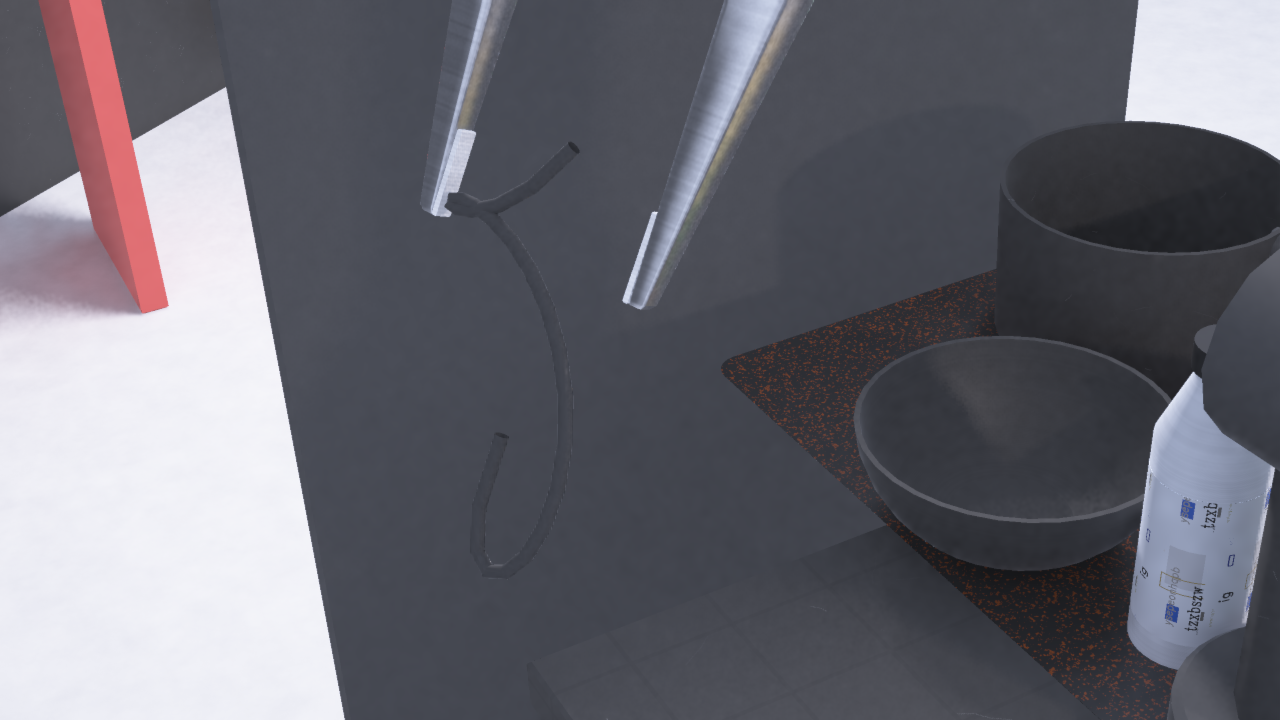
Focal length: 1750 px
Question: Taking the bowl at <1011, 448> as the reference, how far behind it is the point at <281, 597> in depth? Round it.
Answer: Estimated 1.39 meters.

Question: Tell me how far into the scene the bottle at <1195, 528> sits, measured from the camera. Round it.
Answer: Roughly 0.77 meters from the viewpoint.

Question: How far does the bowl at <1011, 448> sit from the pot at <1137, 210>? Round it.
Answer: The distance is about 0.25 meters.

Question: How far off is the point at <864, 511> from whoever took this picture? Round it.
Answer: Estimated at 1.43 meters.

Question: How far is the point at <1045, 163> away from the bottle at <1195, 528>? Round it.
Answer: About 0.37 meters.

